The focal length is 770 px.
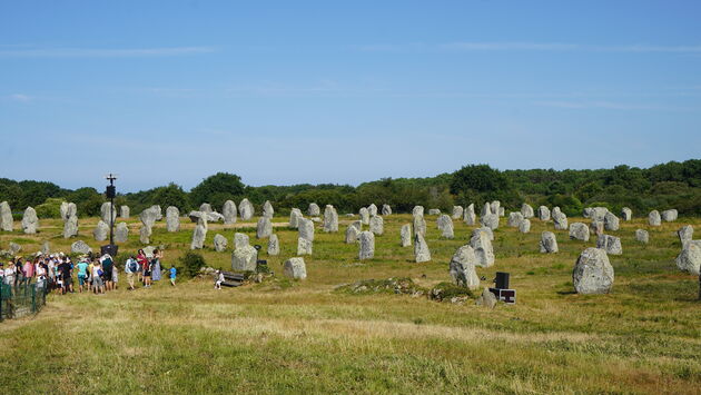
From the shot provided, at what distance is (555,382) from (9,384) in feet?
33.4

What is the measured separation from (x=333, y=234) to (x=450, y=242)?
1127cm

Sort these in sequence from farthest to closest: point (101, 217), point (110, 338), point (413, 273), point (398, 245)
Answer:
point (101, 217) > point (398, 245) > point (413, 273) > point (110, 338)

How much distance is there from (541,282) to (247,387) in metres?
25.0

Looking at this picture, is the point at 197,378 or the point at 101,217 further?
the point at 101,217

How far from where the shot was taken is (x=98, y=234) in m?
59.0

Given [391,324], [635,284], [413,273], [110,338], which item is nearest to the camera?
[110,338]

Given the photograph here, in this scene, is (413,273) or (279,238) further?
(279,238)

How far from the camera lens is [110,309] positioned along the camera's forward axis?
25.0 meters

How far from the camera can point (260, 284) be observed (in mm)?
35531

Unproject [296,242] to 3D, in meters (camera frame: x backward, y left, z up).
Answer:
(-58.22, 4.09, -3.37)

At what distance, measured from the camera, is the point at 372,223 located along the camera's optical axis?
65875 millimetres

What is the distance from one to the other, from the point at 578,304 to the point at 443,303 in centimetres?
508

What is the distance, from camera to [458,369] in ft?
50.4

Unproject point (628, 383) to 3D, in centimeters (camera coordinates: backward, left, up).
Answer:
(-1473, -532, -356)

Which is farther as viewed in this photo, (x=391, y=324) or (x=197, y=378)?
(x=391, y=324)

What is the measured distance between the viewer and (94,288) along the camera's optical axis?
108ft

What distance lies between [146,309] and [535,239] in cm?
4102

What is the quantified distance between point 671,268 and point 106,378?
1294 inches

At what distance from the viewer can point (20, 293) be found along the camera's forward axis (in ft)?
76.2

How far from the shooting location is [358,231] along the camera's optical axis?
6006cm

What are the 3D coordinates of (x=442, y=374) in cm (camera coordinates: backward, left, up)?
(-1514, -181, -349)

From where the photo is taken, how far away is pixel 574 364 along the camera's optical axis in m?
16.3
